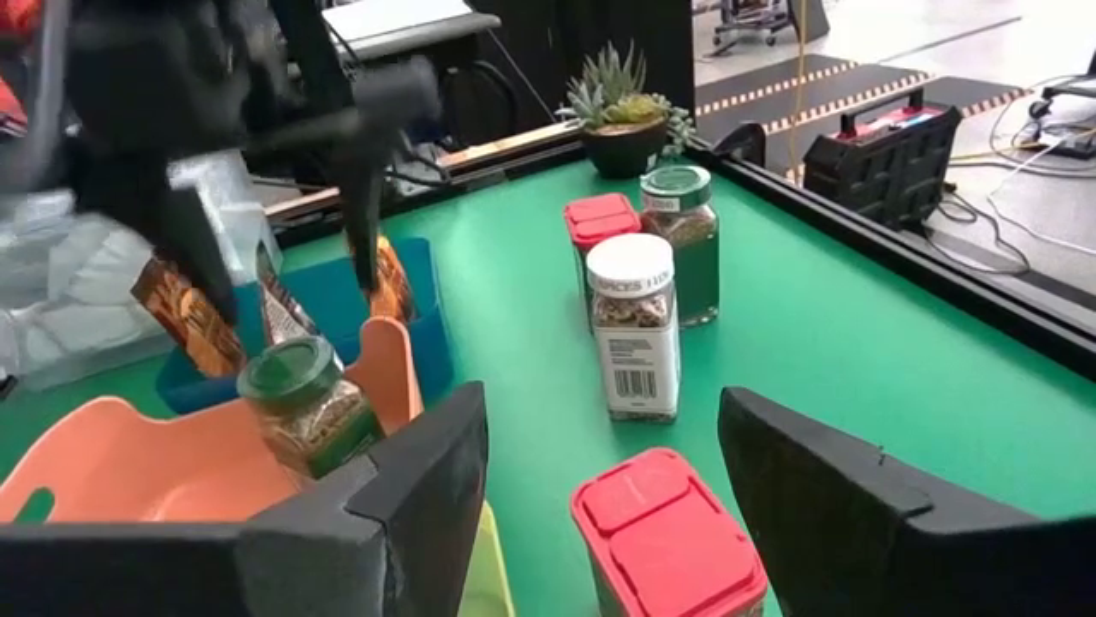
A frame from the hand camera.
What would you say the width of the white-lidded jar is? Use a full sentence. -> For the white-lidded jar, the width is 1.7 in.
Camera-to-white-lidded jar range? Use a full sentence. -> Relative to the camera, the white-lidded jar sits at a depth of 11.2 in.
Please, the length of the white-lidded jar? Use a full sentence. -> Tip to tip, the white-lidded jar measures about 4.3 in.
Could you work out the distance between the blue tray at (321,285) and the white-lidded jar at (629,263)? Use a full sentence. -> The blue tray at (321,285) and the white-lidded jar at (629,263) are 11.2 in apart.
